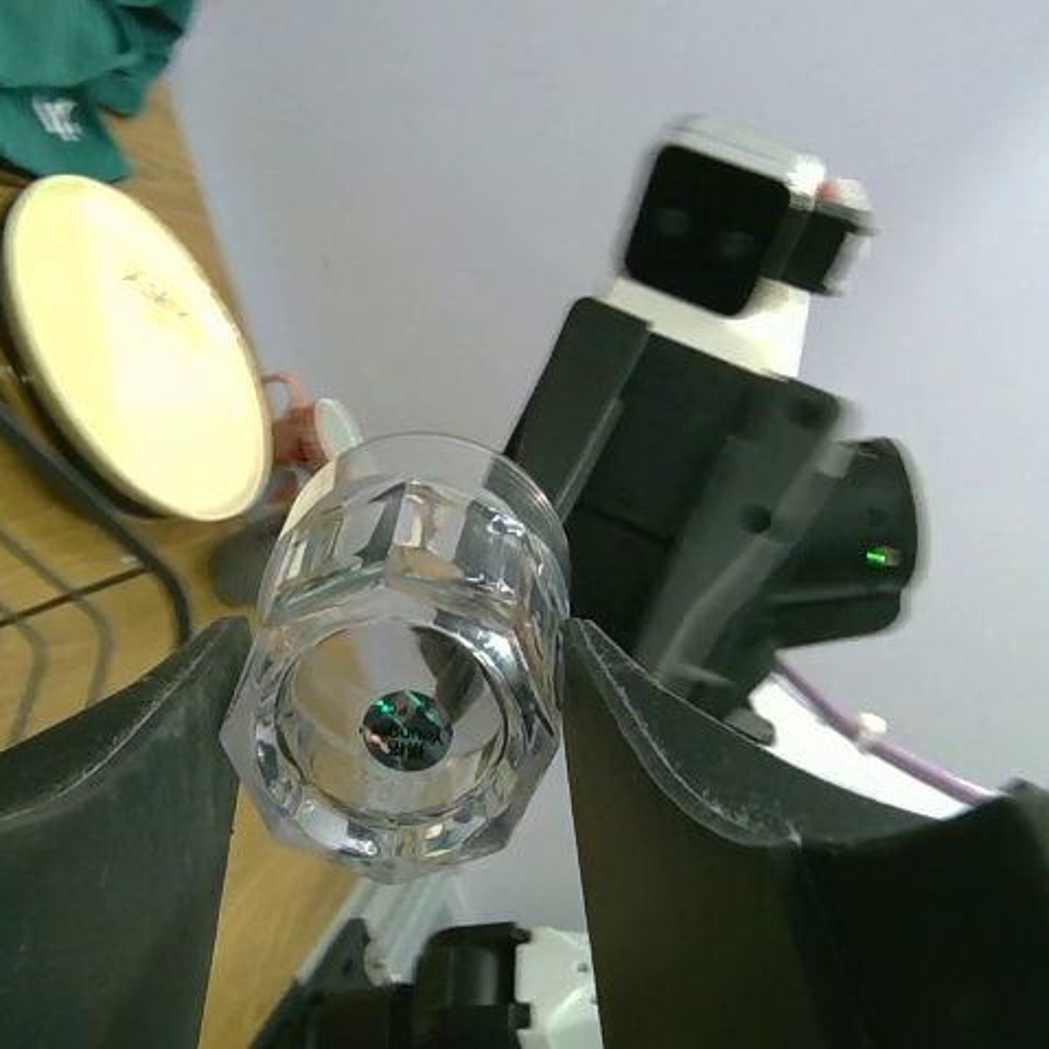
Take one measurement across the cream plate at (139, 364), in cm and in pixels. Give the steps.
Physical size ≈ 20.3 cm
Edges: (25, 192), (238, 511)
Apparent size = √((238 - 25)² + (511 - 192)²) = 384 px
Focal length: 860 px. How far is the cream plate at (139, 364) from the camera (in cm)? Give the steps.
Depth = focal length · physical size / apparent size = 860 · 20.3 / 384 = 45.5 cm
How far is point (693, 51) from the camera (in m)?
0.682
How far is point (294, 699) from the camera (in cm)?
13.2
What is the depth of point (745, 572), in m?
0.193
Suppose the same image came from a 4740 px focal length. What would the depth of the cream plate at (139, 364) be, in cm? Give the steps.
Depth = focal length · physical size / apparent size = 4740 · 20.3 / 384 = 250.6 cm
